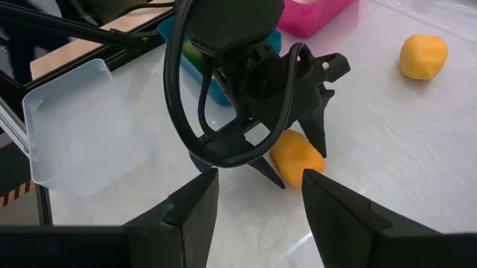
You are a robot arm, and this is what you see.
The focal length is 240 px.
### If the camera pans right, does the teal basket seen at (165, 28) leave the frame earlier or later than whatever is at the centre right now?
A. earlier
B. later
A

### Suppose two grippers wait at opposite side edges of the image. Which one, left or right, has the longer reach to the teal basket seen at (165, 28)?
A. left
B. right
B

